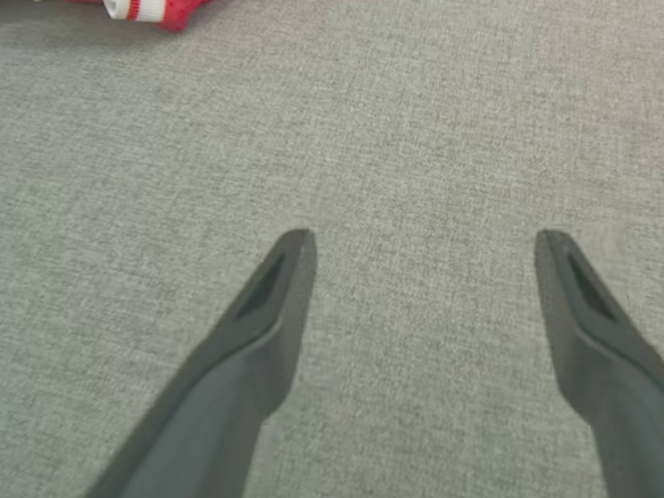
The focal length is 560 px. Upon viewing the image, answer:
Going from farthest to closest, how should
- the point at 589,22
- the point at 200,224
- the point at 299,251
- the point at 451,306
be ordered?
the point at 589,22
the point at 200,224
the point at 451,306
the point at 299,251

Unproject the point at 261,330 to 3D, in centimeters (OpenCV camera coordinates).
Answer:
(-1.0, 1.2, 8.3)

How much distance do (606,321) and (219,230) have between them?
0.388ft

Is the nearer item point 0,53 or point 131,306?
point 131,306

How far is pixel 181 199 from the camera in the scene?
176mm

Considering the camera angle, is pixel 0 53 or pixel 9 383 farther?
pixel 0 53

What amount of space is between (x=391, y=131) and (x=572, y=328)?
0.119 metres

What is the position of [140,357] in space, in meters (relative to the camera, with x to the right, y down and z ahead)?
(-0.049, 0.028, 0.152)

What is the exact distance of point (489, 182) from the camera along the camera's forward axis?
170mm

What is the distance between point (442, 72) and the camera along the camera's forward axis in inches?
7.88

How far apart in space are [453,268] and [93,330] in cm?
9.8

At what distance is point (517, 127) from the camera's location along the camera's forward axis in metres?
0.181

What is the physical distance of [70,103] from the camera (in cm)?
20.3

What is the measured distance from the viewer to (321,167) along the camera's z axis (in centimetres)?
17.9

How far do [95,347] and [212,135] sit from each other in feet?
0.247

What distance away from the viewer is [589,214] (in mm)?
160

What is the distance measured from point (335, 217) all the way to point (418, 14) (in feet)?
0.359

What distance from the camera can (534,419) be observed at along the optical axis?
0.441ft

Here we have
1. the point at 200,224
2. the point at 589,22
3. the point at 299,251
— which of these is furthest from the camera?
the point at 589,22

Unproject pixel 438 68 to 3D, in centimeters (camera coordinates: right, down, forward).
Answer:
(4.0, -6.8, 20.1)

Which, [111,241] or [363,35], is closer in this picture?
[111,241]

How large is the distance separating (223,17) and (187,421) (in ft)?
0.641

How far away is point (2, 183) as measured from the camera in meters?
0.185
